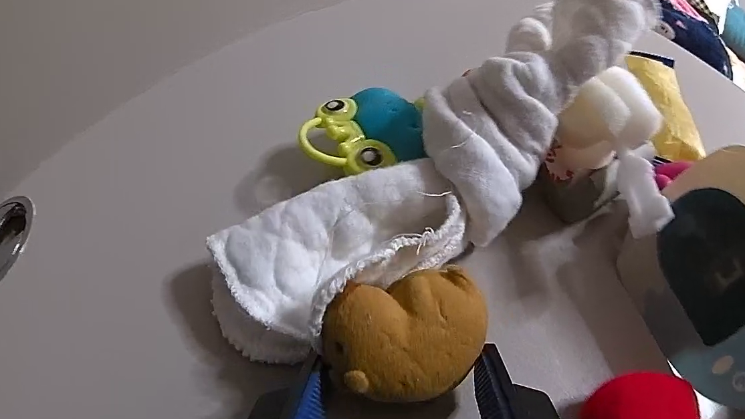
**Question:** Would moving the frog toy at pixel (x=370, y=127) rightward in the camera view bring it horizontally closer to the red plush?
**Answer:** yes

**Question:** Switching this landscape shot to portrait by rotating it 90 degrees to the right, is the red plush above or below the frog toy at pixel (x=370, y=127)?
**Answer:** below

